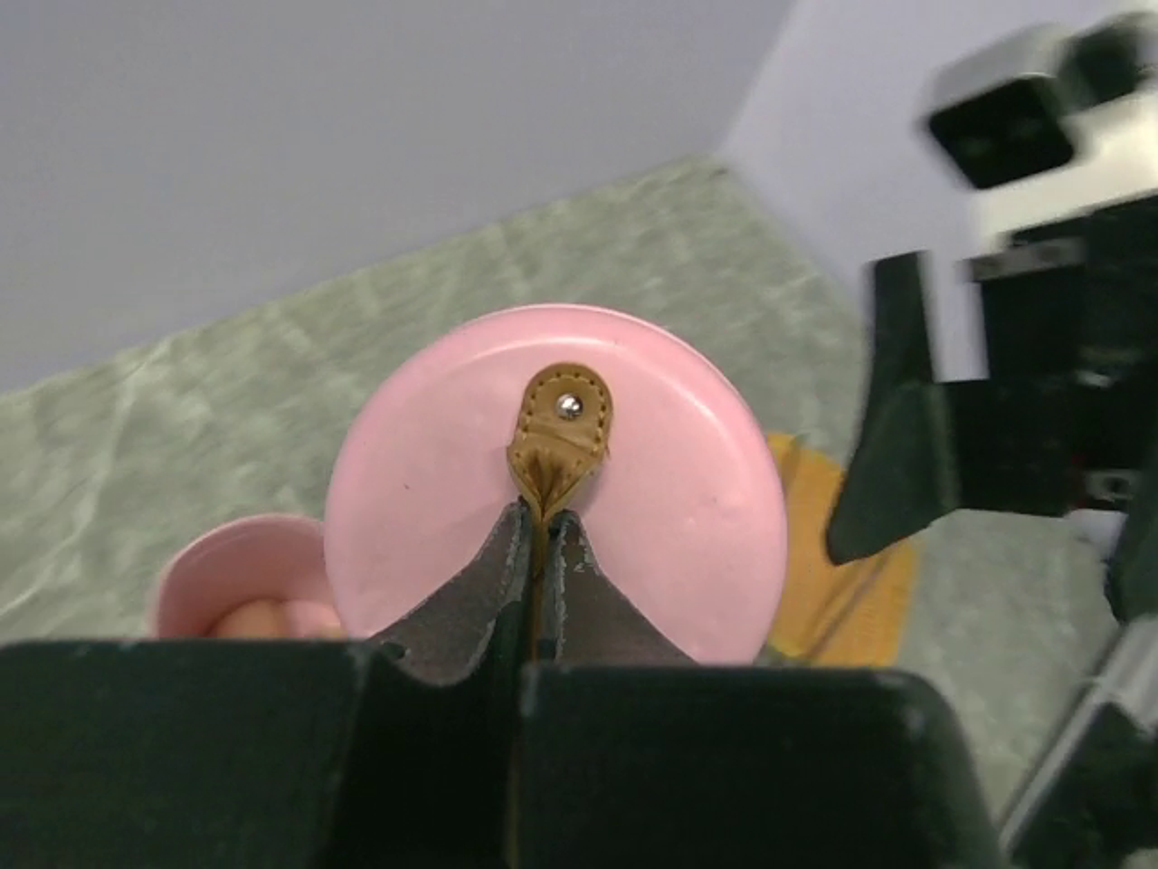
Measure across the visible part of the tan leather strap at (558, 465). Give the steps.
Physical span ≈ 1.8 cm
Endpoints: (507, 450), (590, 475)
Apparent span = √((590 - 507)² + (475 - 450)²) = 87 px
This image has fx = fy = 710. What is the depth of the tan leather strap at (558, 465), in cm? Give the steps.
Depth = focal length · physical span / apparent span = 710 · 1.8 / 87 = 14.7 cm
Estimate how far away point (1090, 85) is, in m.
0.213
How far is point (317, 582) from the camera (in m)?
0.438
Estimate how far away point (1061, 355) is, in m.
0.236
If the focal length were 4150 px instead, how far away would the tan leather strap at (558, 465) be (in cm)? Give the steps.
Depth = focal length · physical span / apparent span = 4150 · 1.8 / 87 = 85.9 cm
